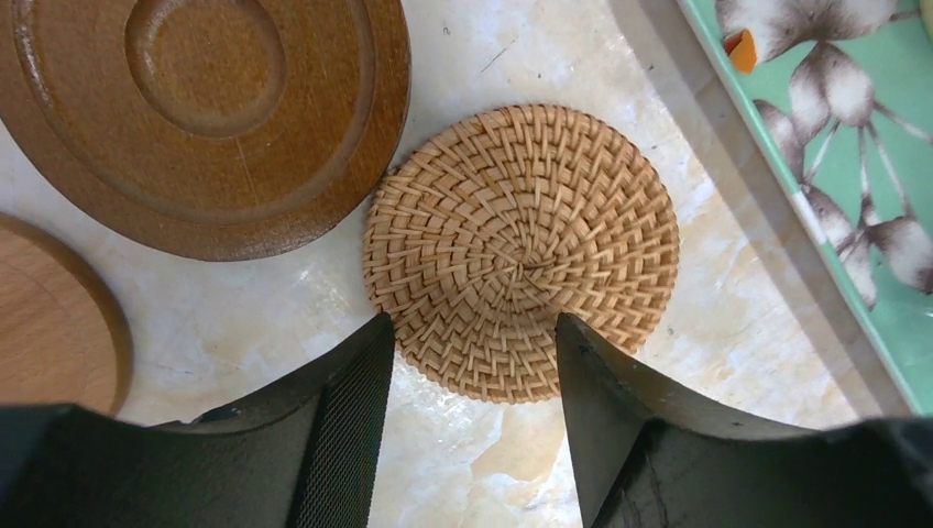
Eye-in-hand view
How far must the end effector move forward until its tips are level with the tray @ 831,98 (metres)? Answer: roughly 0.051m
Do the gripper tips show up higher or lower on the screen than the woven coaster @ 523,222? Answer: lower
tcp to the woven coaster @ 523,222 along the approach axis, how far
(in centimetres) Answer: roughly 2.2cm
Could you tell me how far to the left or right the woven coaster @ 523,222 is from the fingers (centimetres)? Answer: right: 1.5cm
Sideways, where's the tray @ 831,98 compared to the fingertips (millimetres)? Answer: right: 110mm
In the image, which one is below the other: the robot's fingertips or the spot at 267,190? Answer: the robot's fingertips
